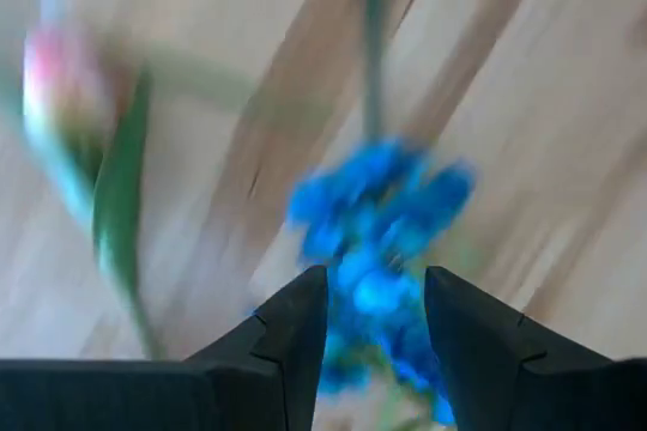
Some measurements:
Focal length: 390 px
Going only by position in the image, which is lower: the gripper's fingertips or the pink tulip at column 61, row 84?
The gripper's fingertips
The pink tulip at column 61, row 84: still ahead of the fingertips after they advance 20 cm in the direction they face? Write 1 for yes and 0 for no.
0
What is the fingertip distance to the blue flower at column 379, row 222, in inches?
Around 2.7 in
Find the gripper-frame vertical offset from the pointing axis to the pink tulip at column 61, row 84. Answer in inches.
2.1 in up
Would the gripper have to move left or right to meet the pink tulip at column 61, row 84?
Left
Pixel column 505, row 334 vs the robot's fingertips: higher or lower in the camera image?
Lower
